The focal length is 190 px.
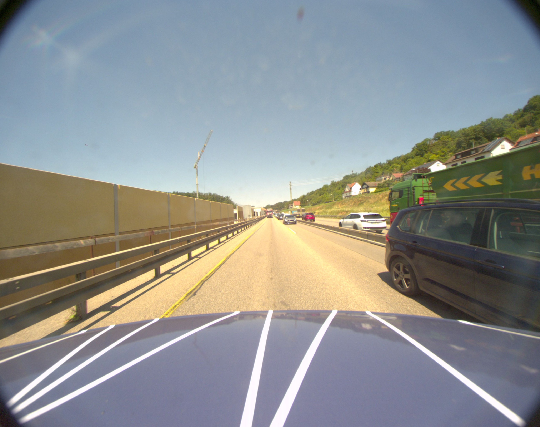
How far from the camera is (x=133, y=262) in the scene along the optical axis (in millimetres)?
4094

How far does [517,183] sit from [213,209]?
985 inches

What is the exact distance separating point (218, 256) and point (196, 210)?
13.4m

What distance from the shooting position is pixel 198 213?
20445 millimetres

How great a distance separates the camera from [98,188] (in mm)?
8724

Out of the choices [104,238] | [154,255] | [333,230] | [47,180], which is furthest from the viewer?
[333,230]

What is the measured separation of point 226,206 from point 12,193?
2761 centimetres

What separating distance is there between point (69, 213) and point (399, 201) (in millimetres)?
17891

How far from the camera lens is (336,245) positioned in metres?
9.27

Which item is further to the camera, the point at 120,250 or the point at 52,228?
the point at 120,250

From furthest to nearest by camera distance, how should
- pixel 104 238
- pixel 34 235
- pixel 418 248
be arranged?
1. pixel 104 238
2. pixel 34 235
3. pixel 418 248

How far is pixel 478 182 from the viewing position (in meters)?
8.26

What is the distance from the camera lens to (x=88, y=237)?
26.6 feet

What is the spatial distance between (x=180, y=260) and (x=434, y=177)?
1451cm

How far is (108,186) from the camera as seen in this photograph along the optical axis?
9242mm

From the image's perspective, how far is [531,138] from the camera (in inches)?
1864

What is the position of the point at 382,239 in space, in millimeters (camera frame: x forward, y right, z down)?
(3993, 2349, 509)

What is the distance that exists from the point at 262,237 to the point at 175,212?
7723 mm

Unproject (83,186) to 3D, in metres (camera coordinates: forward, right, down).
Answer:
(8.03, -7.93, -1.23)

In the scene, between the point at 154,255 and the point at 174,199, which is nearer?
the point at 154,255

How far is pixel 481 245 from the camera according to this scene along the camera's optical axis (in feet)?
11.6

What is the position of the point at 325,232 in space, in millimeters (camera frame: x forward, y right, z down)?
(15613, 4488, 1377)

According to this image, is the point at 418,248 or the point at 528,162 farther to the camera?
the point at 528,162
